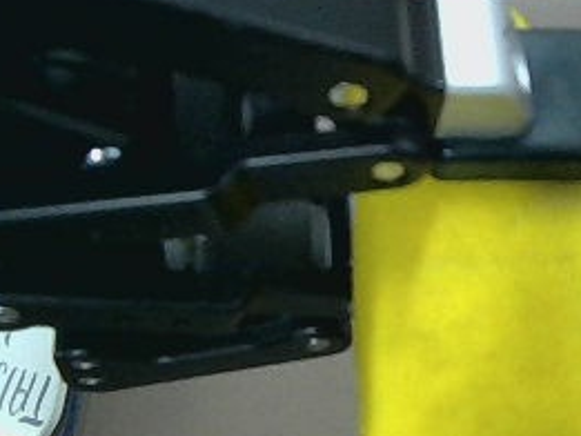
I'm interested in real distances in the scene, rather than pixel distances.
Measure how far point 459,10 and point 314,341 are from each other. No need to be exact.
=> Roughly 8 cm.
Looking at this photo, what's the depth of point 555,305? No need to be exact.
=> Roughly 15 cm.
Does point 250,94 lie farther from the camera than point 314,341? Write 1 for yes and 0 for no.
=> 0
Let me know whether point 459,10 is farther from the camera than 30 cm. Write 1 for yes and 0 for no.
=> 0
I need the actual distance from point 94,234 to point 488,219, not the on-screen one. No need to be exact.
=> Roughly 6 cm.
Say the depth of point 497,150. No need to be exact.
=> Roughly 15 cm.
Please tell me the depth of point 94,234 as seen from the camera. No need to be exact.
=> Roughly 16 cm.
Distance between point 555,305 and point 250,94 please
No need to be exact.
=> Roughly 5 cm.
